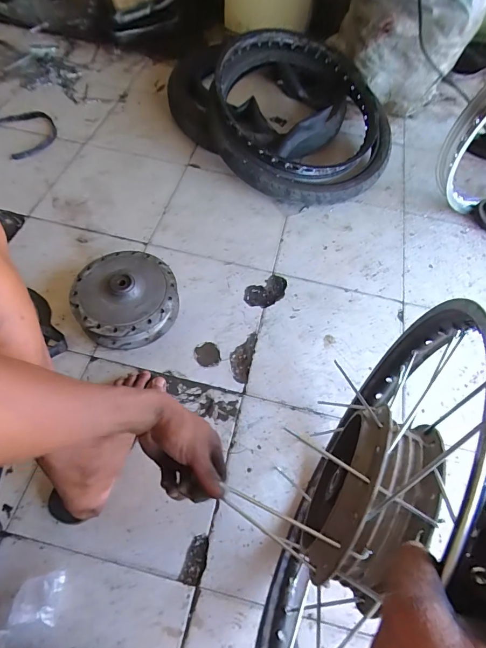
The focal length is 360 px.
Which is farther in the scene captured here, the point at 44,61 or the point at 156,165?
the point at 44,61

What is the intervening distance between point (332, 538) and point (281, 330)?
1.514ft

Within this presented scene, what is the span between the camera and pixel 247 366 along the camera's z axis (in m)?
0.702

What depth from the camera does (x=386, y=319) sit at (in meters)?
0.778

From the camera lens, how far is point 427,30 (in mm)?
962

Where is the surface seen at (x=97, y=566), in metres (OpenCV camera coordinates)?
(-0.214, 0.357, 0.526)

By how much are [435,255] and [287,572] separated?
0.766 m

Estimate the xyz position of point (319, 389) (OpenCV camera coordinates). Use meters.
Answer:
(0.146, 0.126, 0.685)

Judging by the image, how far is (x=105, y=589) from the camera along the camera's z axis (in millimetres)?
512

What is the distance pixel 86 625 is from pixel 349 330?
2.146 feet

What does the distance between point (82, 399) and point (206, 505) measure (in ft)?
1.048

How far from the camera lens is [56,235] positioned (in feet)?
2.690

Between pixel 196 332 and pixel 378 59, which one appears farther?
pixel 378 59

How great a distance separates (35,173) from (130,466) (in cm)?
79.5

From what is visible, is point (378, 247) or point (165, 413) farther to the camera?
point (378, 247)

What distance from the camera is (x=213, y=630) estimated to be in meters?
0.498

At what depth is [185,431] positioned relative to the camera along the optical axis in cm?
41.2

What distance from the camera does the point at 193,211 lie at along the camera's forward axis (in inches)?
35.10

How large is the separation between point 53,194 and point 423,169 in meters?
1.024

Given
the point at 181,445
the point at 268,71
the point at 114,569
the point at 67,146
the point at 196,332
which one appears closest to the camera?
the point at 181,445

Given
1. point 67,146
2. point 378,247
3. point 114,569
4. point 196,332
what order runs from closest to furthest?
point 114,569 < point 196,332 < point 378,247 < point 67,146

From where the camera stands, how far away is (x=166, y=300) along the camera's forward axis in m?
0.677

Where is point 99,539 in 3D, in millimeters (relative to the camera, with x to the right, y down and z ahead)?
(-217, 327, 543)
